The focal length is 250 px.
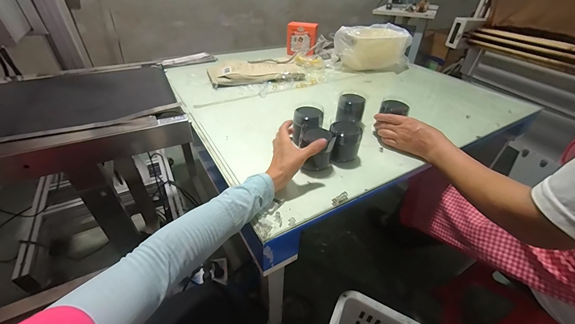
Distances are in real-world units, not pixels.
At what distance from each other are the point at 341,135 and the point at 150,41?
1.240 metres

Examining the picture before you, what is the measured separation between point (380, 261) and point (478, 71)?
91.5 centimetres

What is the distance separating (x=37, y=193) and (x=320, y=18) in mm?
1700

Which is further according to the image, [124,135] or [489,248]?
[489,248]

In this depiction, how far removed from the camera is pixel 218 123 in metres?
0.648

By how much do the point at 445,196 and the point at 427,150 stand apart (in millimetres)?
191

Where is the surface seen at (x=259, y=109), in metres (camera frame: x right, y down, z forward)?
(-0.079, -0.149, 0.713)

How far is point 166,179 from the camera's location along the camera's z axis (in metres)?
1.115

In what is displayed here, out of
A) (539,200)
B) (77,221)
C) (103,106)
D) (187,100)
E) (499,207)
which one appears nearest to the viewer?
(539,200)

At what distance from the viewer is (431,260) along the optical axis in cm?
88.5

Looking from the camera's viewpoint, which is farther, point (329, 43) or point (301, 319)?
point (329, 43)

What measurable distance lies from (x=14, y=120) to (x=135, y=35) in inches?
38.13

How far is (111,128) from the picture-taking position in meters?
0.439

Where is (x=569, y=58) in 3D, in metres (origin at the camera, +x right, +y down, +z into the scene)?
(0.819, -0.300, 0.734)

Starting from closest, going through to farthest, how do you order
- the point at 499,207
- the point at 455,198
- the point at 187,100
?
the point at 499,207
the point at 455,198
the point at 187,100

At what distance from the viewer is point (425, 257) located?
0.893 metres

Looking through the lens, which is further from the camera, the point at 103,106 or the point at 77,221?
the point at 77,221

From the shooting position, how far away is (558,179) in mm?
311

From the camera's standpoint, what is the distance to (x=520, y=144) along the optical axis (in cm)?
99.0

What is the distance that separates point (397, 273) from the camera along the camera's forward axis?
0.934m

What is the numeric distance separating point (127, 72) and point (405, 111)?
2.277 ft

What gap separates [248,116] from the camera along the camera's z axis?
2.222ft

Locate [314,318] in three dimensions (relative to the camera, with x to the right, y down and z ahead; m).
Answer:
(0.091, 0.523, 0.849)
